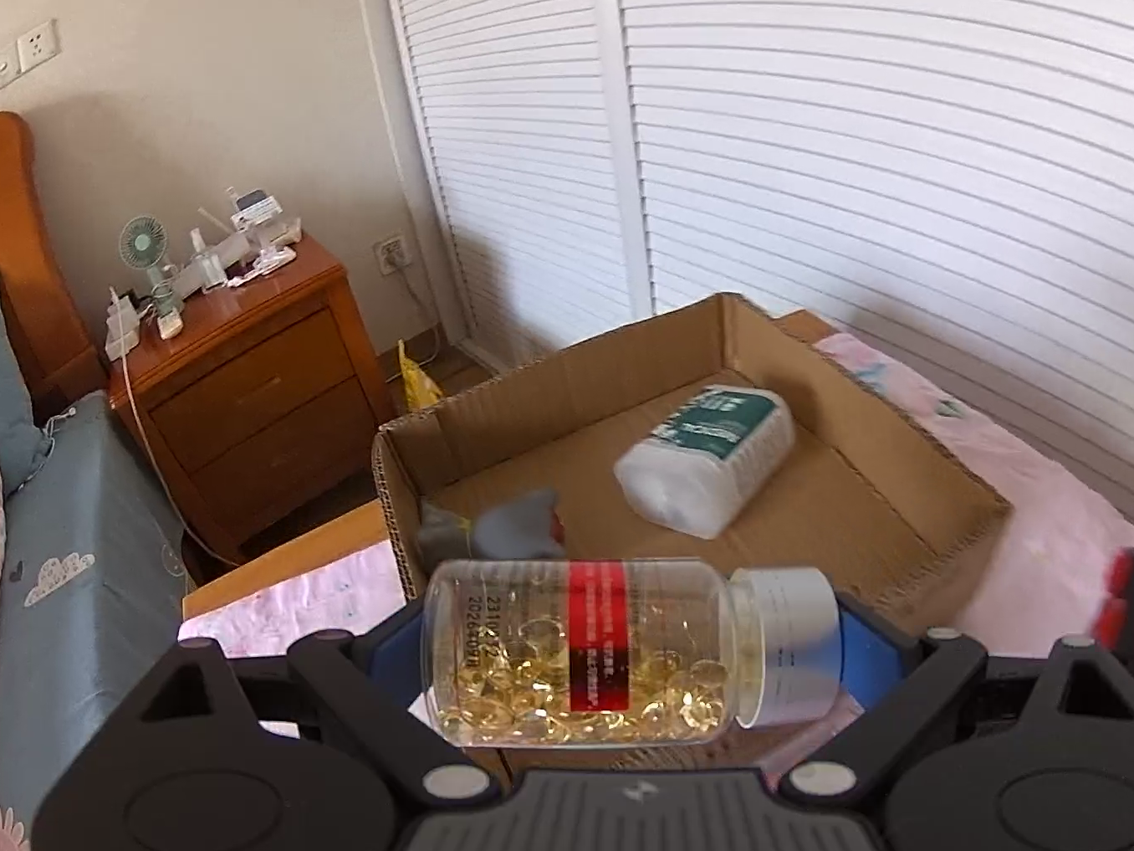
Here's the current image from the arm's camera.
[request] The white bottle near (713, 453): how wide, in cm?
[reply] 6.4 cm
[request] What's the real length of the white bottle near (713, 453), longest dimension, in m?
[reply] 0.099 m
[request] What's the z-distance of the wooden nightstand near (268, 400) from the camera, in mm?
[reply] 947 mm
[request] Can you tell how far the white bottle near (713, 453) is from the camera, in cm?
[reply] 31.0 cm
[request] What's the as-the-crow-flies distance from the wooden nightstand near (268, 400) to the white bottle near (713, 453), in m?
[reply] 0.941 m
